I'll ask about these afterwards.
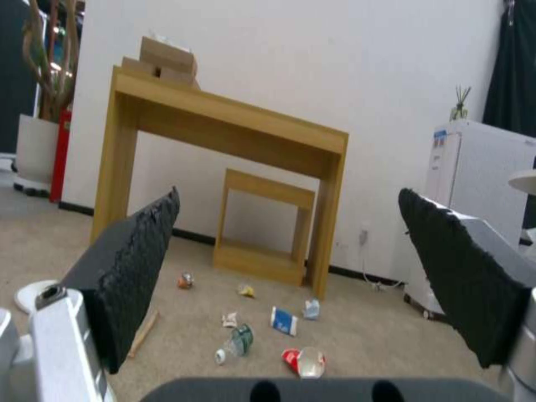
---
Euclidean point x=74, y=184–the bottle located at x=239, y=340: 1.86 meters
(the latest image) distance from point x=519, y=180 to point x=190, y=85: 1.75 meters
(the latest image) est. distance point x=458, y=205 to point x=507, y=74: 1.38 meters
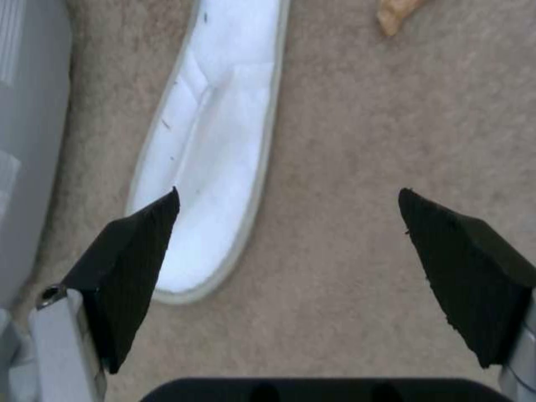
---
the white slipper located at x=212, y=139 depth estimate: 0.24 meters
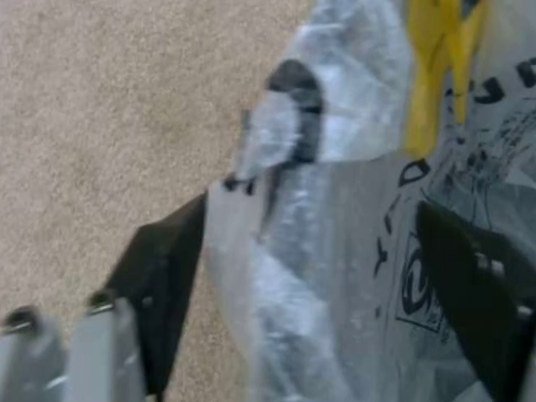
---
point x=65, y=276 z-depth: 0.37 meters
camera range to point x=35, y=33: 0.43 meters
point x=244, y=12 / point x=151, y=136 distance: 0.14 meters
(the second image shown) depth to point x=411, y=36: 0.25 meters
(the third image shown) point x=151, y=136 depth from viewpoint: 0.37 meters
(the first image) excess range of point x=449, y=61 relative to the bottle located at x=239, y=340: 1.38 meters
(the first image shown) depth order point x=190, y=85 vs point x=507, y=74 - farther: point x=507, y=74
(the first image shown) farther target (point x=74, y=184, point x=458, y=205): point x=74, y=184
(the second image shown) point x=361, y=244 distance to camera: 0.25 meters
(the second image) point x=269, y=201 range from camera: 0.26 meters
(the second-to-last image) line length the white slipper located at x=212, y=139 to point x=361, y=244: 0.15 meters
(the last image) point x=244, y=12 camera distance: 0.37 meters
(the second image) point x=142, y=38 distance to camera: 0.28 meters
